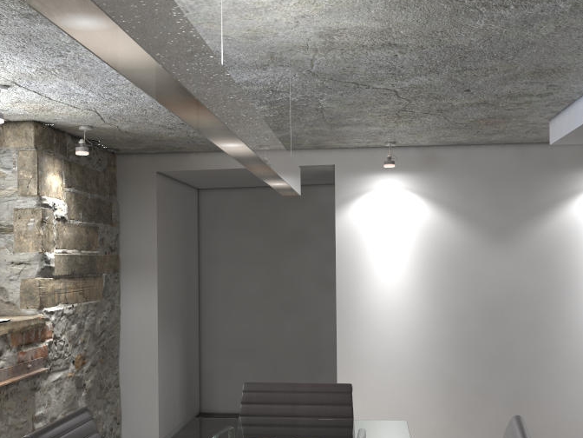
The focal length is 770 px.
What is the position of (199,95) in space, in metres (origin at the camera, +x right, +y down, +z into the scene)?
(-0.15, -0.20, 1.28)

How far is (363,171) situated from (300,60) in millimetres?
2426

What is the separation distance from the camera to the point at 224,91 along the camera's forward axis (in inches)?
59.4

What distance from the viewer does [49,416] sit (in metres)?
4.24

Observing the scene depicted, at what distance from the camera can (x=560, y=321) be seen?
5251 mm

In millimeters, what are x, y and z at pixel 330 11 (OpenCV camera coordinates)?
(123, -658, 2485)

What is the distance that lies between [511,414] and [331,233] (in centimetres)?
229

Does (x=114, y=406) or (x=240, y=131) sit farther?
(x=114, y=406)

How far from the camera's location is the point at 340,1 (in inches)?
94.1

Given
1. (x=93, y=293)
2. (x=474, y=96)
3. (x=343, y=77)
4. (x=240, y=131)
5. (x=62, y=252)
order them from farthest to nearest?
(x=93, y=293) → (x=62, y=252) → (x=474, y=96) → (x=343, y=77) → (x=240, y=131)

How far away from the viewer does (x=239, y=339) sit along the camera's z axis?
6838mm

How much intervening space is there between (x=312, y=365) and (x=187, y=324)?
46.4 inches

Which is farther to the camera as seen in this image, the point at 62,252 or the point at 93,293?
the point at 93,293

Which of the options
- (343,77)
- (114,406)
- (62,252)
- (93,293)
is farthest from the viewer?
(114,406)

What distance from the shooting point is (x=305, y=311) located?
6.79m

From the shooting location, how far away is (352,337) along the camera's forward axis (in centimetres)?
538

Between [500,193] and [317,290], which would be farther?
[317,290]

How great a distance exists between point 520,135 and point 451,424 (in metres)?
2.01

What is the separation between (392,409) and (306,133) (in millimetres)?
2022

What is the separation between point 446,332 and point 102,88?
2987mm

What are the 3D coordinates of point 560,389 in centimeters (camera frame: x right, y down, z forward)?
(183, 116, 523)

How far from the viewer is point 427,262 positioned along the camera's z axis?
17.6ft

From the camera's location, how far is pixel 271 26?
263 cm
